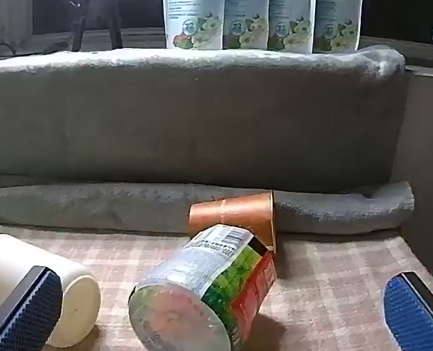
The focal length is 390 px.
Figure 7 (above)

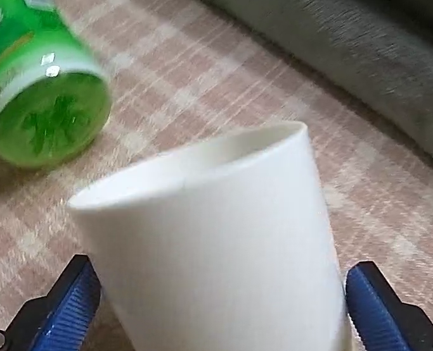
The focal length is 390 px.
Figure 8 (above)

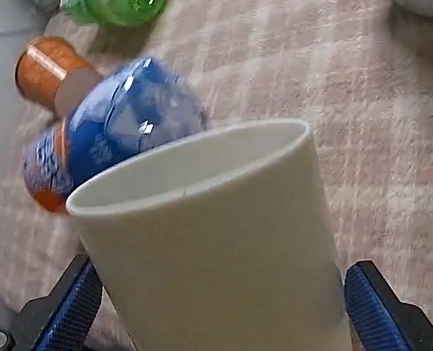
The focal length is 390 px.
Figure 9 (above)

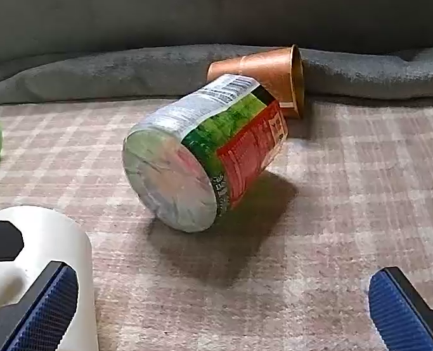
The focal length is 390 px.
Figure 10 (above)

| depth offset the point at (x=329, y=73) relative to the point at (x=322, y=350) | 0.185m |
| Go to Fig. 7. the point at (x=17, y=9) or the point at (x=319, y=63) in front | the point at (x=319, y=63) |
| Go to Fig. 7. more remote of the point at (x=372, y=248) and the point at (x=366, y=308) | the point at (x=372, y=248) |
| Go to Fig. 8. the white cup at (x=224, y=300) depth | 0.086m |
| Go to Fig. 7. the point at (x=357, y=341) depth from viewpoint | 0.280m |
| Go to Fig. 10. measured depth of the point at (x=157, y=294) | 0.227m |
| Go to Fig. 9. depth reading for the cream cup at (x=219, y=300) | 0.086m |
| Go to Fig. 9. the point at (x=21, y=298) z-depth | 0.339m |
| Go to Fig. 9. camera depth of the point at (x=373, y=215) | 0.146m |
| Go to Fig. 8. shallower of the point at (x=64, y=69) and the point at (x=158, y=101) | the point at (x=64, y=69) |
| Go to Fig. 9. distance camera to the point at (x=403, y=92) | 0.150m |
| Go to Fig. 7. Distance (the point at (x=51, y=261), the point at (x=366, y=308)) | 0.266m |
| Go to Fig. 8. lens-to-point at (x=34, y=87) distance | 0.143m |
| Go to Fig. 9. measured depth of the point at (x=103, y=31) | 0.383m |
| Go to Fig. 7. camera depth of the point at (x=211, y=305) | 0.225m |
